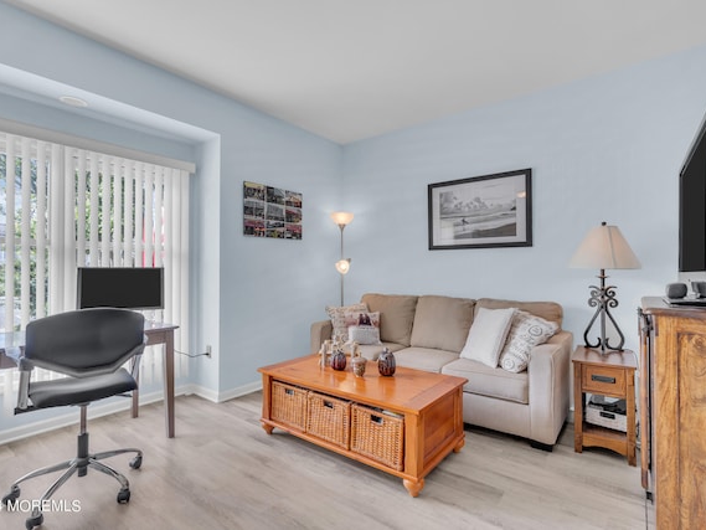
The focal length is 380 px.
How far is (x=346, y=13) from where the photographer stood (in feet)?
7.11

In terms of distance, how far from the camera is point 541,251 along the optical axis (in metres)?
3.10

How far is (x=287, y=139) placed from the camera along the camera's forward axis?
12.6 feet

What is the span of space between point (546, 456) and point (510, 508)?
64 centimetres

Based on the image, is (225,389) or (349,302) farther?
(349,302)

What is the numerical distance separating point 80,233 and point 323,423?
2.21 m

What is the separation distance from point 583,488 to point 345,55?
9.70ft

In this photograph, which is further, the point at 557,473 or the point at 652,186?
the point at 652,186

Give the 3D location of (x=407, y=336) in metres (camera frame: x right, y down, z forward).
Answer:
(0.51, 0.67, 3.48)

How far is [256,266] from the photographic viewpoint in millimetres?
3541

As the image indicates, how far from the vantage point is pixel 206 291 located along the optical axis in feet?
11.1

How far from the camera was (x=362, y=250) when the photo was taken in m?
4.26

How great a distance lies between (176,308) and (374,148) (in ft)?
8.56

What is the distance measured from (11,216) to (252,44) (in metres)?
1.93

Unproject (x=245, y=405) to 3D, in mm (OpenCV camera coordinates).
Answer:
(-907, 1180, 3164)

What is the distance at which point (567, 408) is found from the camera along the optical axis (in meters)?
2.76

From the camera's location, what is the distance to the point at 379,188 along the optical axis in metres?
4.13

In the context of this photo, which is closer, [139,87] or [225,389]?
[139,87]

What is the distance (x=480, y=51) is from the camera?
253 cm

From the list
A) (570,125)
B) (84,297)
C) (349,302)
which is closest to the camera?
(84,297)

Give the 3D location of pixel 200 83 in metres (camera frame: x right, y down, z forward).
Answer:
(-1.23, -1.46, 3.03)

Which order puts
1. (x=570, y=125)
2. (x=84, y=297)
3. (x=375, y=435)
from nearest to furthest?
(x=375, y=435) → (x=84, y=297) → (x=570, y=125)

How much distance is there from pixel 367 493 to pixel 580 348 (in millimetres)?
1723
